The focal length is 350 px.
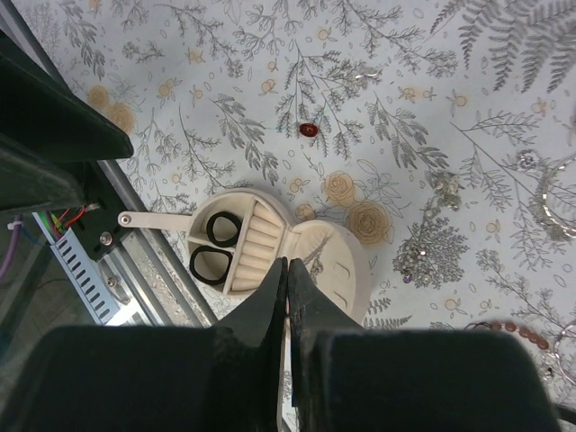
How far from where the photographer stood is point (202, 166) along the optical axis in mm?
361

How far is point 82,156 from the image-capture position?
181 mm

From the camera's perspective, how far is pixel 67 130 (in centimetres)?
17.3

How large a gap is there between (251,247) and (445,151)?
0.609 feet

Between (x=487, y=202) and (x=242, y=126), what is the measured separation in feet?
0.756

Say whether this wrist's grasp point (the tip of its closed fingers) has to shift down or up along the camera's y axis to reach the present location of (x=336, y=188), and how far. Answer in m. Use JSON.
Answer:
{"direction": "up", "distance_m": 0.047}

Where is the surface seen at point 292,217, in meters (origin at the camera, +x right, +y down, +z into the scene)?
(0.001, -0.003, 0.330)

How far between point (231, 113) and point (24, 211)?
0.763 ft

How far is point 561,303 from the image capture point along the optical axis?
0.275 metres

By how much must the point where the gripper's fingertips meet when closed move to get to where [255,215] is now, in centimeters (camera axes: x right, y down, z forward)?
(-3.1, -2.3, 16.7)

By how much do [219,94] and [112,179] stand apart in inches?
6.16

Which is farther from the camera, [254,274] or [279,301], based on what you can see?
[254,274]

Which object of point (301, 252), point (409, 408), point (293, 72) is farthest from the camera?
point (293, 72)

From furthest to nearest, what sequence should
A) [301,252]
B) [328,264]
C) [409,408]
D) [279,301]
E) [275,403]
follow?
[301,252], [328,264], [279,301], [275,403], [409,408]

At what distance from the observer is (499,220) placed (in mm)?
285

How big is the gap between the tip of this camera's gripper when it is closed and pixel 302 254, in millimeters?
152

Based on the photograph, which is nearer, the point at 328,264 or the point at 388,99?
the point at 328,264

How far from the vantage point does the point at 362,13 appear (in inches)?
12.14

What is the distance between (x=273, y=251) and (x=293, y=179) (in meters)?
0.071

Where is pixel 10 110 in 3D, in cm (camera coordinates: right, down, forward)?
(-13.7, -5.4, 17.0)

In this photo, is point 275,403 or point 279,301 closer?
point 275,403

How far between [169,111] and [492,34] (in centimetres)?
30.5

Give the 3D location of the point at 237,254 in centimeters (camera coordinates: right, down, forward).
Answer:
(-4.8, 3.0, 31.1)

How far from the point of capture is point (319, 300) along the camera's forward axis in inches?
3.74

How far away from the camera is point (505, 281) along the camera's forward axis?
0.286 metres

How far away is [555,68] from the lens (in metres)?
0.269

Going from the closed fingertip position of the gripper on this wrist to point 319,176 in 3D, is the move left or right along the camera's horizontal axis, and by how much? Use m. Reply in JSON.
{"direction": "right", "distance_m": 0.027}
